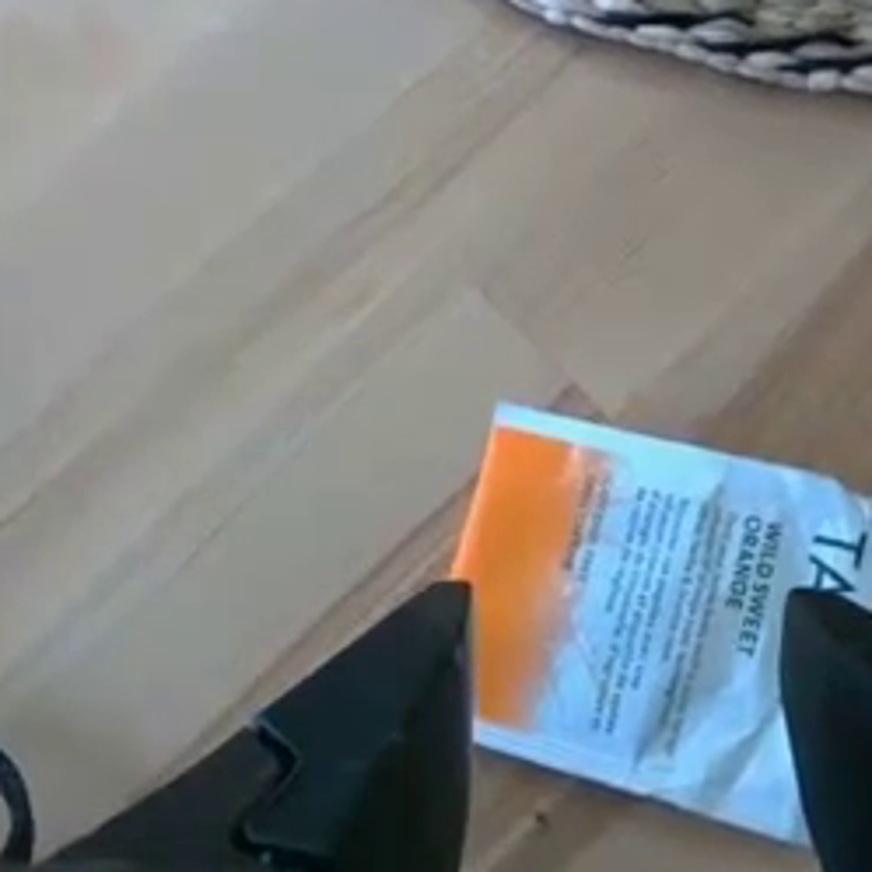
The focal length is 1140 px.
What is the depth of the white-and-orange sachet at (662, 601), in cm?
21.1
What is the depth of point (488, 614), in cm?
21.4
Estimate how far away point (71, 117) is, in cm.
25.2
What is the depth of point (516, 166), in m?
0.24
